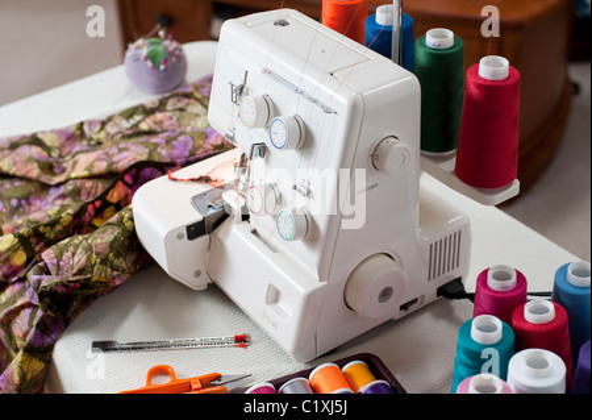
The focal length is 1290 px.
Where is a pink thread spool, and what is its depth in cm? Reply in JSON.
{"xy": [499, 292], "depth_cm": 114.6}
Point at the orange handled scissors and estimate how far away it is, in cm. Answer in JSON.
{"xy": [184, 383], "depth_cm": 124.2}
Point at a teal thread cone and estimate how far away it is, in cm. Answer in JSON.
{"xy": [440, 94], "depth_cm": 125.2}
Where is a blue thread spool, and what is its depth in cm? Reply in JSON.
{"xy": [483, 349], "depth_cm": 109.2}
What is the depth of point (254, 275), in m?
1.304
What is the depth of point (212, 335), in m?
1.326
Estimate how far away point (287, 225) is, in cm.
123.0
